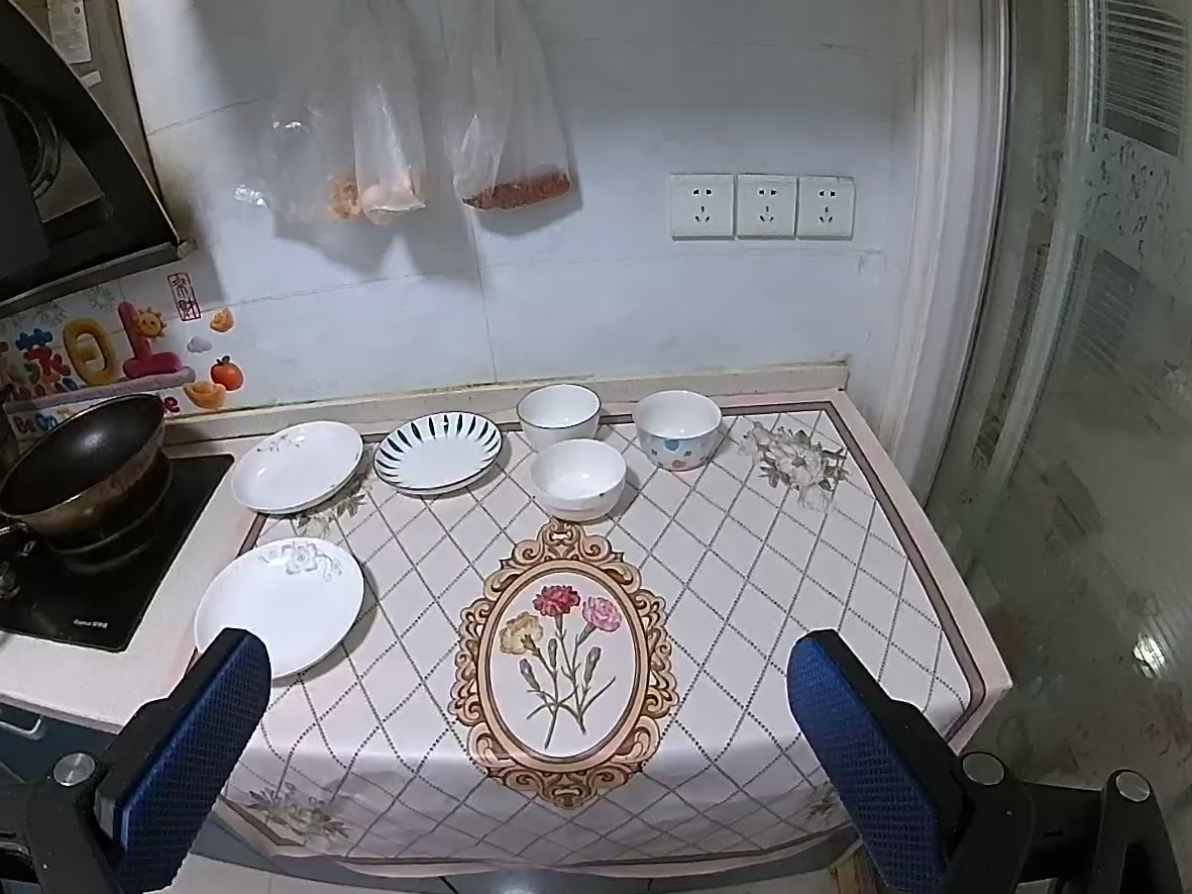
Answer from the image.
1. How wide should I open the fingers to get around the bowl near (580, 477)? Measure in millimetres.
Best guess: 113 mm.
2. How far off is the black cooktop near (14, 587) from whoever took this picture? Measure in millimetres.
Maybe 699 mm.
